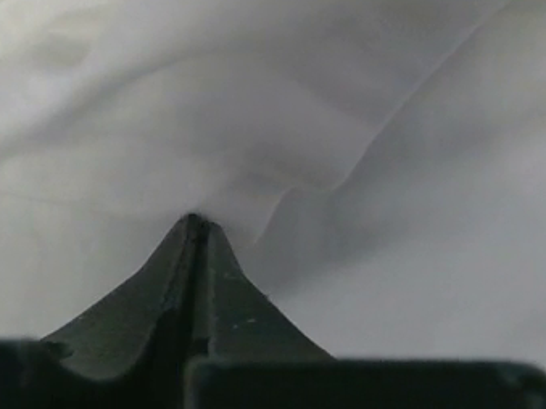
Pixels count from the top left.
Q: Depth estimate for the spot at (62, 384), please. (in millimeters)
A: 40
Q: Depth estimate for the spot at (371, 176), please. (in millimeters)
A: 158
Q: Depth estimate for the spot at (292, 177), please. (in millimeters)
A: 151
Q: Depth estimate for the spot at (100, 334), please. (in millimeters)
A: 82
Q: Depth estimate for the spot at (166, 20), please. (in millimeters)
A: 124
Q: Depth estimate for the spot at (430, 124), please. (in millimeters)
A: 155
